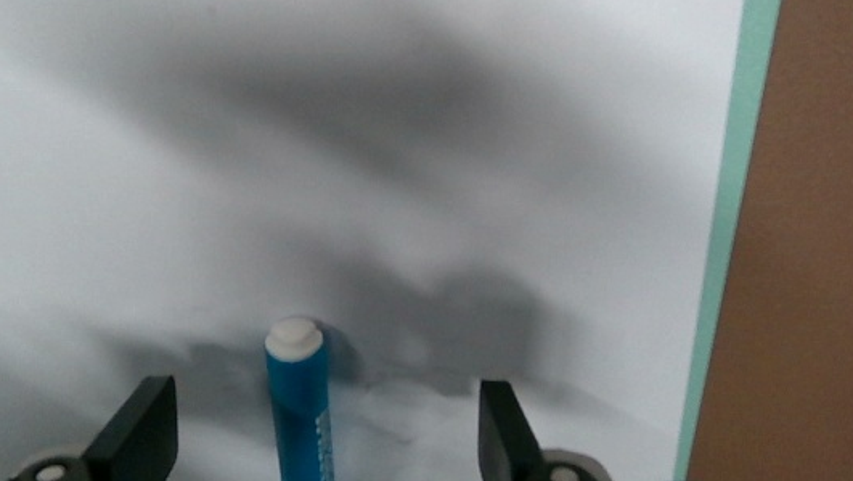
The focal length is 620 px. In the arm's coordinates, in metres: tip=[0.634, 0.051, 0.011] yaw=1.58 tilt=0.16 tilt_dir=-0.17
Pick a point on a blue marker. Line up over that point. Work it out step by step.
Blue marker: at (296, 351)
Spot straight below the gripper: (333, 394)
Error right in the image ≈ -0.009 m
Error up in the image ≈ 0.014 m
Image right, in the arm's axes = (cos(yaw), sin(yaw)) = (cos(1.58), sin(1.58)) = (-0.009, 1.000)
Image up, in the arm's axes = (-sin(yaw), cos(yaw)) = (-1.000, -0.009)
Move = error right · image right + error up · image up = -0.009 · (-0.009, 1.000) + 0.014 · (-1.000, -0.009) = (-0.014, -0.009) m
Target = tip + move = (0.634, 0.051) + (-0.014, -0.009) = (0.620, 0.042) m
Distance to move = √((-0.014)² + (-0.009)²) = 0.017 m
Lined up before moving (within 0.02 m)? 0.017 < 0.02, so yes
